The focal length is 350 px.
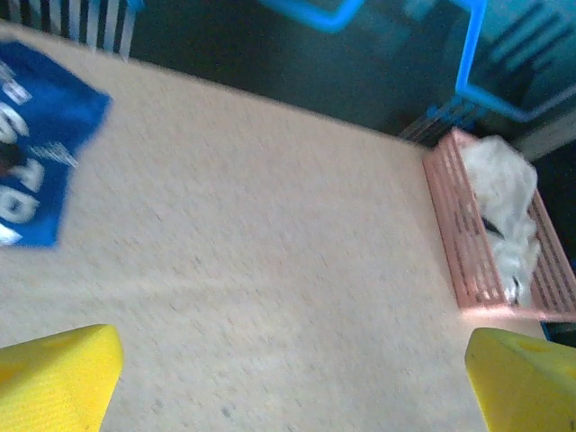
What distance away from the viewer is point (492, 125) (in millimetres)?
688

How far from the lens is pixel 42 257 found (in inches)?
12.32

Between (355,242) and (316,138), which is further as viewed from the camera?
(316,138)

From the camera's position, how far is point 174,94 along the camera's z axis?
0.464 m

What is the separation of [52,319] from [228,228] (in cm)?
19.4

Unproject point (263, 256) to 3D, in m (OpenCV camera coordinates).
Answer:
(-0.030, 0.050, 0.428)

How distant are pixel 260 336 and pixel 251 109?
0.324 meters

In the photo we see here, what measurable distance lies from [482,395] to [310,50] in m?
0.476

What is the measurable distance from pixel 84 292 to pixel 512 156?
77.2 centimetres

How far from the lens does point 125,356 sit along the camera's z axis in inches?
12.31

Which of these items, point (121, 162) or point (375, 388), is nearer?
point (121, 162)

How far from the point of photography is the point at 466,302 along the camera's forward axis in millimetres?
556

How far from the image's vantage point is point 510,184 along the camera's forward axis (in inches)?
26.88

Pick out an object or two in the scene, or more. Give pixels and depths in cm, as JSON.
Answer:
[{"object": "blue t-shirt", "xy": [36, 171], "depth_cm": 31.0}]

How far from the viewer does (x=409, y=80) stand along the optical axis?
55.2 cm

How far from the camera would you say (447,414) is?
0.466 meters

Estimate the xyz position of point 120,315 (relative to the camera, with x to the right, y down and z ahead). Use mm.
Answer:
(-157, 93, 325)

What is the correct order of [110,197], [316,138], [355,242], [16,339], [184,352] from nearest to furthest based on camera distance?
[16,339], [184,352], [110,197], [355,242], [316,138]
